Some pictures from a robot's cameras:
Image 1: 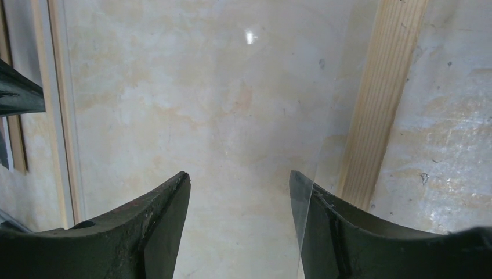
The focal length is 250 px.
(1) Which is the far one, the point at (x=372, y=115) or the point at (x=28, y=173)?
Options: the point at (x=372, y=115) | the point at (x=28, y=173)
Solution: the point at (x=28, y=173)
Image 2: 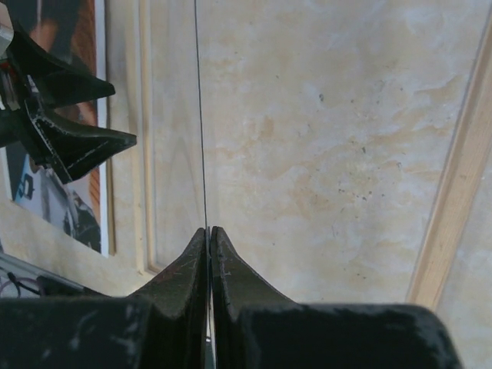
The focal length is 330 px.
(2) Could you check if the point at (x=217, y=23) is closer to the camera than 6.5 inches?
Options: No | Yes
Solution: No
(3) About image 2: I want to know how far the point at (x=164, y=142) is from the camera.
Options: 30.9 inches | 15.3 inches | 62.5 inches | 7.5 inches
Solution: 15.3 inches
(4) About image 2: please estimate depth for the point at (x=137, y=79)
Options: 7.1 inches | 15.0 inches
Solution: 15.0 inches
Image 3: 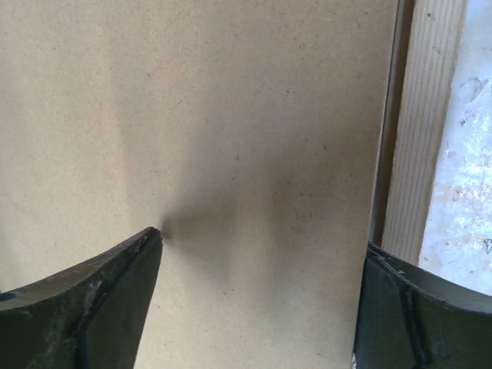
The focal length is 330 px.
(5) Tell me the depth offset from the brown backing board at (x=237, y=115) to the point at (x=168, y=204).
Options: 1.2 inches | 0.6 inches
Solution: 1.2 inches
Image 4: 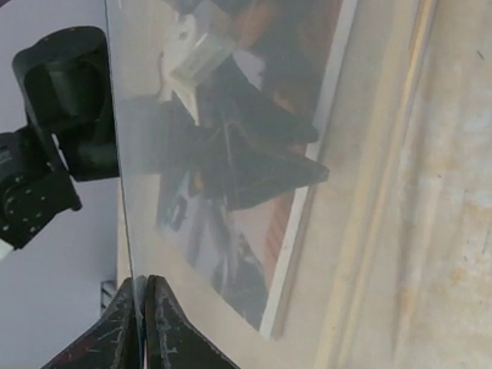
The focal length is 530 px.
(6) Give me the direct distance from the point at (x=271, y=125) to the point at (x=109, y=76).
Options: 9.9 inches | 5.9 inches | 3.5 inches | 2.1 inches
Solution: 5.9 inches
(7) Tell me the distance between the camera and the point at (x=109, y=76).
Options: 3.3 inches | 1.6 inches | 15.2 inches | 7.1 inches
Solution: 15.2 inches
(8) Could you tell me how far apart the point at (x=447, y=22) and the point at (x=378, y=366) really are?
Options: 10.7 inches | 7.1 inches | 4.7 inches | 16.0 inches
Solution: 10.7 inches
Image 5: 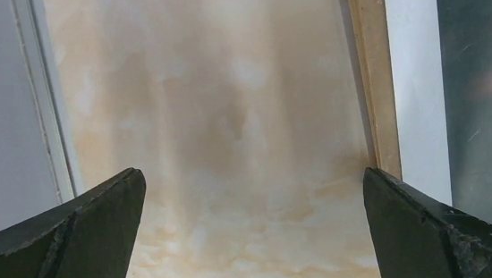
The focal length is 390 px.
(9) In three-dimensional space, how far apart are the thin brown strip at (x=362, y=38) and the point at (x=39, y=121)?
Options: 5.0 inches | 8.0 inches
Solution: 8.0 inches
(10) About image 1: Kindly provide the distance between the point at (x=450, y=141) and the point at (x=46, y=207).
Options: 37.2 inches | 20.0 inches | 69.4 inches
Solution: 20.0 inches
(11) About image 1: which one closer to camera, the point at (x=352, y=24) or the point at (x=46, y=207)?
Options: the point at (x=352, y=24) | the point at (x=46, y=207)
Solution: the point at (x=352, y=24)
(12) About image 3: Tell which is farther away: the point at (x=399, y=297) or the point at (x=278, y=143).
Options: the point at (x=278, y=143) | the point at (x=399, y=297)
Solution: the point at (x=278, y=143)
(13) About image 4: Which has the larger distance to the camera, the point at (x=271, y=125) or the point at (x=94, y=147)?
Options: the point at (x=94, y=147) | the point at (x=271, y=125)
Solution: the point at (x=271, y=125)
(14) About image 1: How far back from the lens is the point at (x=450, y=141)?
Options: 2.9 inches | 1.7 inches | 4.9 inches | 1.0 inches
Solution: 4.9 inches
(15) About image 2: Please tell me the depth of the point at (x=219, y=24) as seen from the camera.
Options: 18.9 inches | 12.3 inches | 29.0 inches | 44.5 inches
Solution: 12.3 inches
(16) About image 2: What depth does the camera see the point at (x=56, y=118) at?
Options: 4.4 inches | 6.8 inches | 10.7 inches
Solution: 10.7 inches
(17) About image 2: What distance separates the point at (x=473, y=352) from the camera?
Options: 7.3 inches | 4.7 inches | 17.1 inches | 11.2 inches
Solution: 11.2 inches
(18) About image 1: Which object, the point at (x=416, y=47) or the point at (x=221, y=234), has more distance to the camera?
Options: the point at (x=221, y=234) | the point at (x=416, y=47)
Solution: the point at (x=221, y=234)
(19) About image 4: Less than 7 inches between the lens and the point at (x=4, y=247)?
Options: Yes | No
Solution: No
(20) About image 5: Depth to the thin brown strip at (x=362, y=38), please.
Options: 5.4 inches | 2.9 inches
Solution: 5.4 inches
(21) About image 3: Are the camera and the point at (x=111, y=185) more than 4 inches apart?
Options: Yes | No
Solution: Yes
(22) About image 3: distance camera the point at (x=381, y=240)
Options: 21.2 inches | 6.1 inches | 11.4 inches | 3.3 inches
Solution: 6.1 inches
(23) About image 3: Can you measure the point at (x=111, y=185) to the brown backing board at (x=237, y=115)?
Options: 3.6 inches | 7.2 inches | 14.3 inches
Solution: 3.6 inches
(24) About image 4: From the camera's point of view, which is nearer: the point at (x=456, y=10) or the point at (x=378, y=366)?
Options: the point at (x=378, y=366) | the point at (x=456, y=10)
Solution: the point at (x=456, y=10)
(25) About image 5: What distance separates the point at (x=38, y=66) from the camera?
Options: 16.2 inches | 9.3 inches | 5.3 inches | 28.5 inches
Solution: 9.3 inches
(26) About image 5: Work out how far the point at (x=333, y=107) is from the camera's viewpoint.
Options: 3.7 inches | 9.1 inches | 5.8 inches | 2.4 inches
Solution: 5.8 inches
